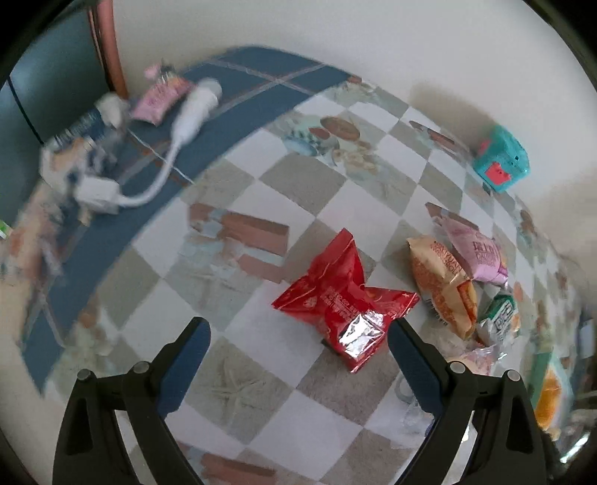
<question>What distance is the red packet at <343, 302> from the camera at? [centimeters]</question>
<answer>13.2</answer>
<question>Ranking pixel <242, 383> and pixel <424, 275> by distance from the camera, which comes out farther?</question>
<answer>pixel <424, 275></answer>
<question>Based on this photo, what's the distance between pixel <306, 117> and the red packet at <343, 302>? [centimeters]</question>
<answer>23.5</answer>
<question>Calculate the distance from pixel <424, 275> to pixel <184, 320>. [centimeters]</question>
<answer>18.9</answer>
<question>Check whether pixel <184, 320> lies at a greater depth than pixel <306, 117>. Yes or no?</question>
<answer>No.</answer>
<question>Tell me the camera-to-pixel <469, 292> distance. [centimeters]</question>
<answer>14.3</answer>
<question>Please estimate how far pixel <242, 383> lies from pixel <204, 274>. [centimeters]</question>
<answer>8.7</answer>
